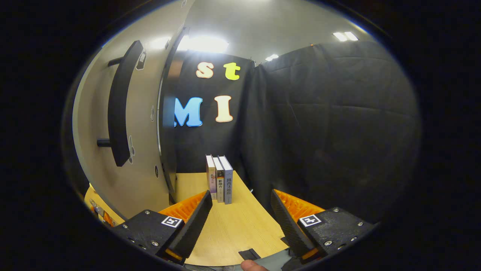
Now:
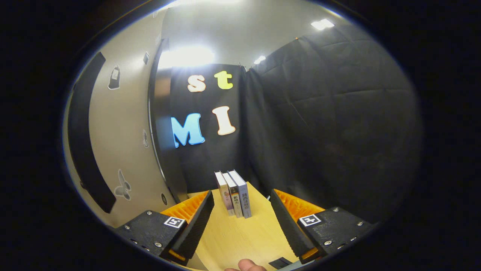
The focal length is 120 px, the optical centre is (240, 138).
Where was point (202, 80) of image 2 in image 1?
[211, 68]
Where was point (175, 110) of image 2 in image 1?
[180, 91]
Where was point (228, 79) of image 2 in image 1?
[236, 71]
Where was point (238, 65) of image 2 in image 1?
[249, 59]
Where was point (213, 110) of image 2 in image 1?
[215, 98]
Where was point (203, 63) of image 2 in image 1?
[215, 52]
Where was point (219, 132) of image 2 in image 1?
[217, 119]
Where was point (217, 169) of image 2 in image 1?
[208, 153]
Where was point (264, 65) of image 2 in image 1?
[274, 64]
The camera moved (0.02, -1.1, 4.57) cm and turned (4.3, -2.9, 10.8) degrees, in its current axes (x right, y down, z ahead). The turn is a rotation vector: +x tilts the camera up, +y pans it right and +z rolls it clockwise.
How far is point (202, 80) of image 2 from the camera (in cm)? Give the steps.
Same point in image 1: (211, 68)
Lens distortion: too large to triangulate
Depth ≈ 108.8 cm
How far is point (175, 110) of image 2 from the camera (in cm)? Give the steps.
Same point in image 1: (180, 91)
Lens distortion: too large to triangulate
Depth ≈ 94.6 cm
